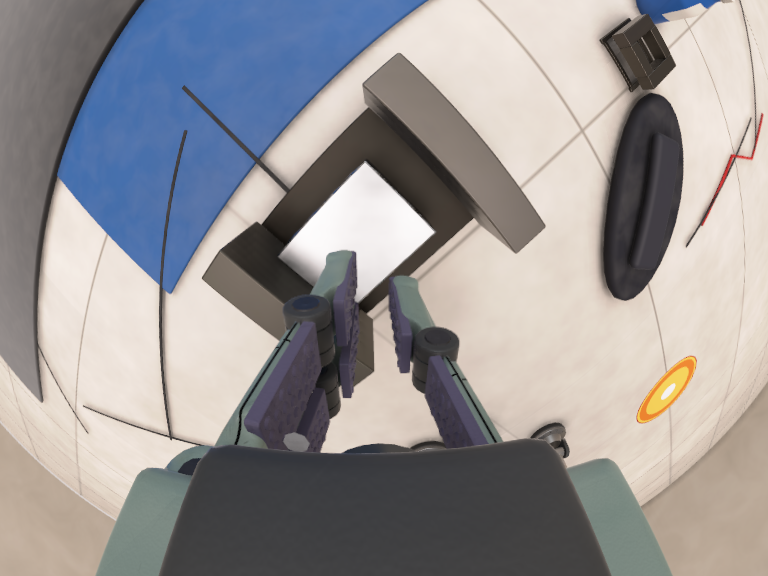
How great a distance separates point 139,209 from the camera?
336 mm

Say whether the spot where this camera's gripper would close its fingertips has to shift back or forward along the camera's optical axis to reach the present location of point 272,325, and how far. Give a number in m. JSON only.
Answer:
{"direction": "forward", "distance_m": 0.113}

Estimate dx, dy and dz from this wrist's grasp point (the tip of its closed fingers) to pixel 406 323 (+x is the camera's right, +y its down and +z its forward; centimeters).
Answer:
(1.2, 0.2, -2.5)

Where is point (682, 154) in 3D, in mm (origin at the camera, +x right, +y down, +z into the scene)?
(488, -218, 297)

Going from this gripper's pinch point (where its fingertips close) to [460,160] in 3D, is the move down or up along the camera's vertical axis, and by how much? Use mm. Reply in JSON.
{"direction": "up", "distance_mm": 98}

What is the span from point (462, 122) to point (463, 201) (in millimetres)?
92

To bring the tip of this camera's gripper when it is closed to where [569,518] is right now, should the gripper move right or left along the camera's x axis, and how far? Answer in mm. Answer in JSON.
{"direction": "right", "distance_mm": 17}

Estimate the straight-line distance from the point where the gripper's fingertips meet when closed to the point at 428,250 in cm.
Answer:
21.1

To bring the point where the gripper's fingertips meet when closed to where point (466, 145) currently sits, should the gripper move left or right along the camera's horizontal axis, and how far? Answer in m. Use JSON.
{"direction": "right", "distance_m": 0.061}

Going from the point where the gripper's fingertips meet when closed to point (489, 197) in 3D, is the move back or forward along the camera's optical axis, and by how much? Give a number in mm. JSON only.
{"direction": "forward", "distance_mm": 73}

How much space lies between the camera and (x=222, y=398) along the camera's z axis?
0.51 metres

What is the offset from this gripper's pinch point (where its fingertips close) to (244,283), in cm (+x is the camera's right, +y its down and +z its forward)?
(-10.6, -1.4, 9.5)

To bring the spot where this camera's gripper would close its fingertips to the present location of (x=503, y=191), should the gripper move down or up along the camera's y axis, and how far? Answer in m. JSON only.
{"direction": "up", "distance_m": 0.080}

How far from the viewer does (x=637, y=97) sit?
0.959ft

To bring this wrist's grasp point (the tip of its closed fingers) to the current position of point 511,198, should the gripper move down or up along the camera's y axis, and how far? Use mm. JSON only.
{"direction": "up", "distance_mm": 76}

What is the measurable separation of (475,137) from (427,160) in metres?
0.06

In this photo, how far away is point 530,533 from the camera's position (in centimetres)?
1.4

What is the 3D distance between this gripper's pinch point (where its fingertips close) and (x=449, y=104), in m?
0.15

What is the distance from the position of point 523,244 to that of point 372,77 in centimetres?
16.5

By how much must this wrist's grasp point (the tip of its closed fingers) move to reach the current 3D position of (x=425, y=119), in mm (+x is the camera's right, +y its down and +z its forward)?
(32, -121, 48)
